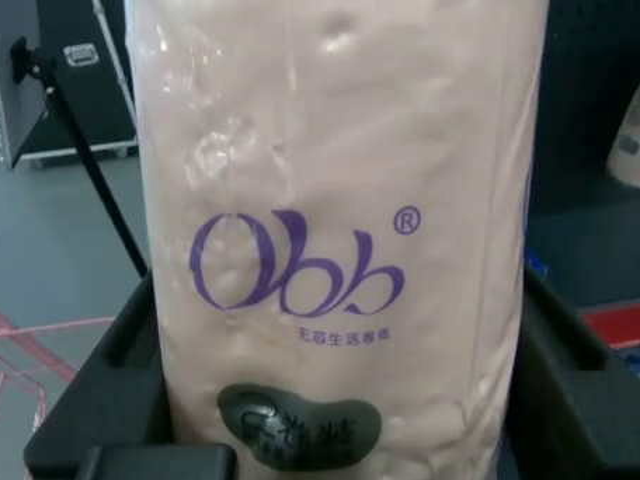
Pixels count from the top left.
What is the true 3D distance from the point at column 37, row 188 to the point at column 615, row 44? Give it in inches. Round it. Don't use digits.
one hundred one inches
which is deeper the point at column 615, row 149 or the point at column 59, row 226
the point at column 59, row 226
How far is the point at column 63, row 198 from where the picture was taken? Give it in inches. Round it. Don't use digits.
ninety-one inches
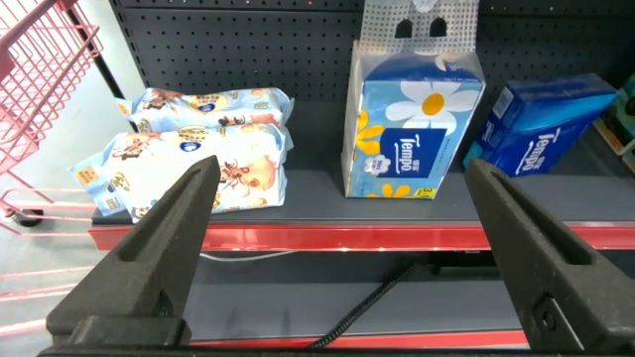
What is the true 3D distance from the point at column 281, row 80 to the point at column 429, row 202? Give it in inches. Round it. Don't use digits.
thirteen inches
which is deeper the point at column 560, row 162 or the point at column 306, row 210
the point at column 560, row 162
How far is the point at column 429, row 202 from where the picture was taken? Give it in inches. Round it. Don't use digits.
nineteen inches
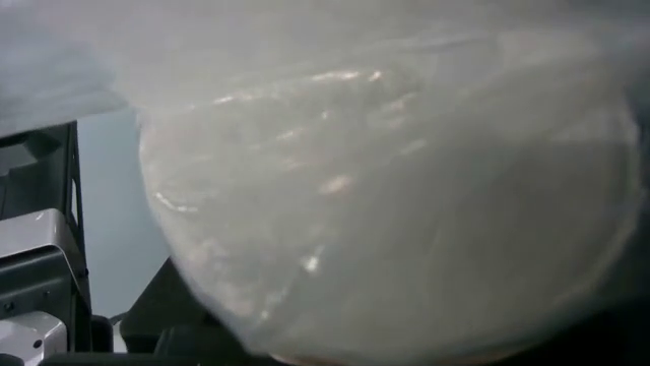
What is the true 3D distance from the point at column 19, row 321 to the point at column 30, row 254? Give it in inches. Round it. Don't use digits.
three inches
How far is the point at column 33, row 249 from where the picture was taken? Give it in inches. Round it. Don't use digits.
fourteen inches
